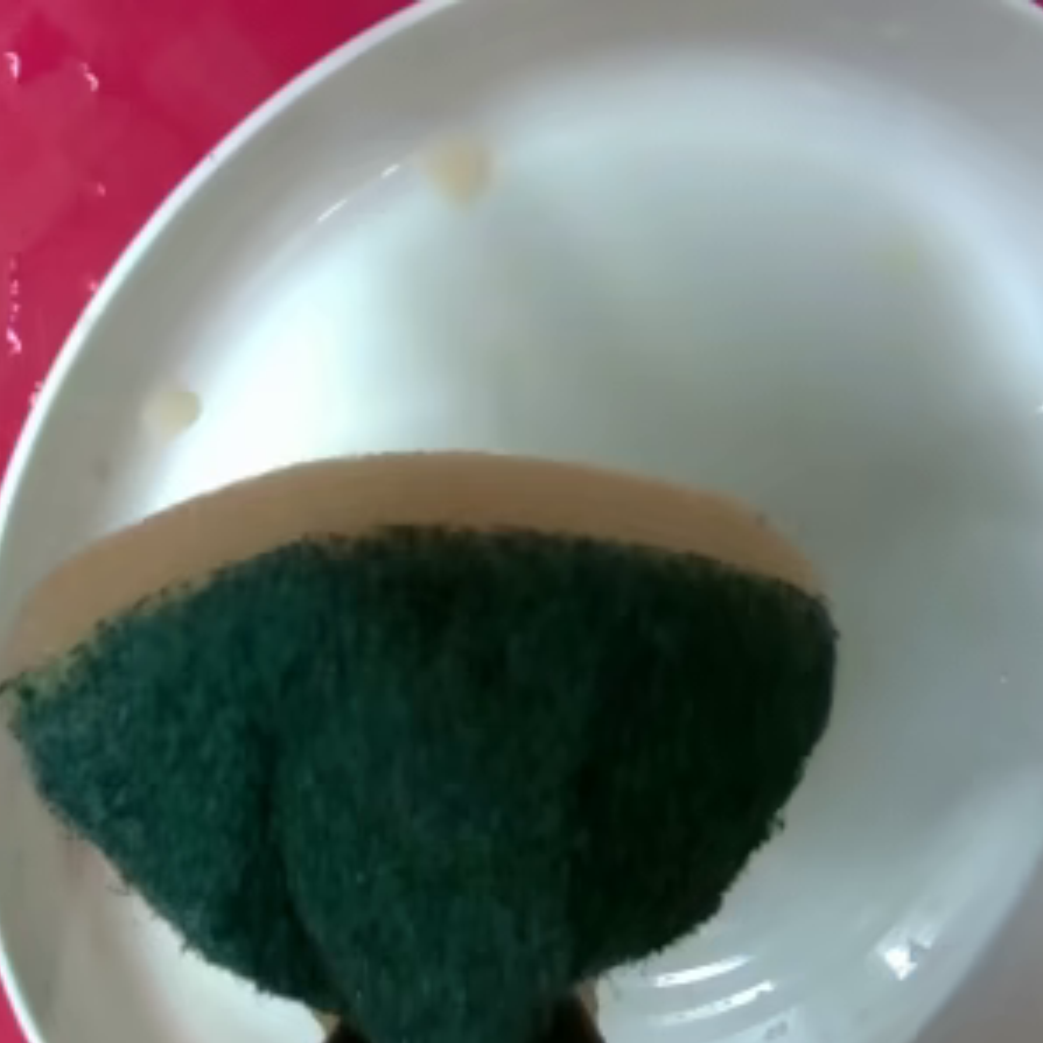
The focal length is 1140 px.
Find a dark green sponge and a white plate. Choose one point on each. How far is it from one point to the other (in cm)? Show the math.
Dark green sponge: at (425, 750), depth ≈ 7.0 cm
White plate: at (806, 257), depth ≈ 15.0 cm
Difference in the image plane ≈ 7.4 cm
Depth difference = 15.0 − 7.0 = 8.0 cm
Straight-line distance = √(difference in the image plane² + depth difference²) = √(7.4² + 8.0²) = 10.9 cm
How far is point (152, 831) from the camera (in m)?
0.073
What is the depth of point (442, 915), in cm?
7.3
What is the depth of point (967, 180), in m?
0.151
